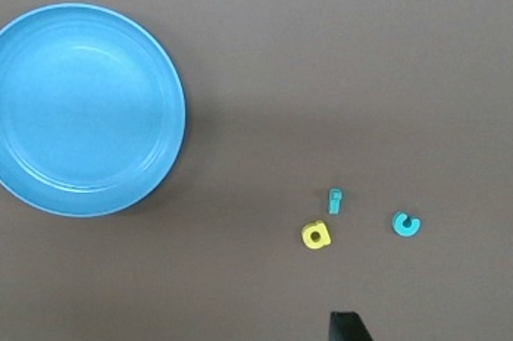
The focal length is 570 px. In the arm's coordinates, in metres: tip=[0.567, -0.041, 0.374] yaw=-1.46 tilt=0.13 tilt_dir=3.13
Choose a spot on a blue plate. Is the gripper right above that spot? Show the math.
Blue plate: pixel (74, 91)
Spot straight below the gripper: (194, 87)
Error right in the image ≈ -0.112 m
Error up in the image ≈ -0.002 m
Image right, in the arm's axes = (cos(yaw), sin(yaw)) = (cos(-1.46), sin(-1.46)) = (0.111, -0.994)
Image up, in the arm's axes = (-sin(yaw), cos(yaw)) = (0.994, 0.111)
Move = error right × image right + error up × image up = -0.112 × (0.111, -0.994) + (-0.002) × (0.994, 0.111) = (-0.014, 0.111) m
New position = tip + move = (0.567, -0.041) + (-0.014, 0.111) = (0.553, 0.070) m
Distance to move = √((-0.014)² + 0.111²) = 0.112 m
Lined up (within 0.02 m)? 0.112 ≥ 0.02, so no
